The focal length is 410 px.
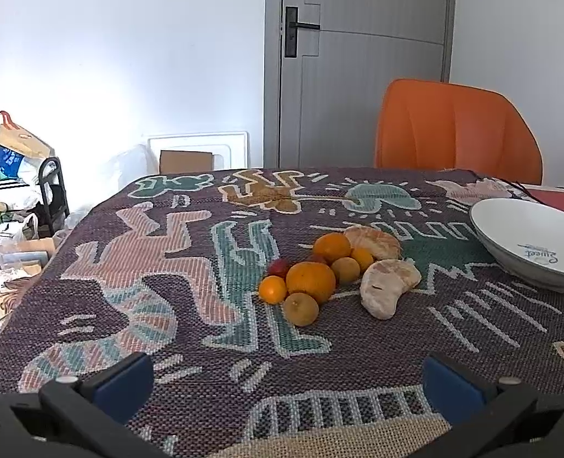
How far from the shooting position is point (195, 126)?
5.902 feet

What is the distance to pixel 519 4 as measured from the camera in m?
1.17

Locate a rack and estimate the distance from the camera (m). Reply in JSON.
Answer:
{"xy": [58, 193], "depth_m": 1.776}

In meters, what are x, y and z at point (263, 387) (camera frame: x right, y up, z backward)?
(-0.013, -0.107, -0.262)

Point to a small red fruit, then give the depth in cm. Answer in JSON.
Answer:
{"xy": [276, 267], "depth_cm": 37.0}

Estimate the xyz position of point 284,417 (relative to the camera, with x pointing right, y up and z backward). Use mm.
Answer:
(1, -119, -239)

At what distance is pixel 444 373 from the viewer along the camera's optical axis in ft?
0.37

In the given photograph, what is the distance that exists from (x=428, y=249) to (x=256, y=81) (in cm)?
150.4

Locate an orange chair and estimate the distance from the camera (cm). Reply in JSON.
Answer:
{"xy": [456, 136], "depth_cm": 96.3}

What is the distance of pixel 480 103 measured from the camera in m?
0.95

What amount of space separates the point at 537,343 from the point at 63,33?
79.32 inches

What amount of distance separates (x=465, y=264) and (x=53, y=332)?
0.41 meters

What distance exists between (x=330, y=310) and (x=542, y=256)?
29.5 centimetres

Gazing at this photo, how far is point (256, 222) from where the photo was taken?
1.605 feet

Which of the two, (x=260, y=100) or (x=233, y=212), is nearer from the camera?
(x=233, y=212)

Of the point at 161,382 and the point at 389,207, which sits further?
the point at 389,207

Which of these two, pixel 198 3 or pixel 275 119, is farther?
pixel 275 119

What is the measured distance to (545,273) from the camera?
1.130ft

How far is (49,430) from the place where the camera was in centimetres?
7.7

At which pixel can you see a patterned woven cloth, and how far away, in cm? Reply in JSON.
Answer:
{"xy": [184, 276], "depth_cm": 37.6}

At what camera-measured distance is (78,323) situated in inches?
12.35

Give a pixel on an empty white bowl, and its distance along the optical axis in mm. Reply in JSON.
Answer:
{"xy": [543, 249], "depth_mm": 443}
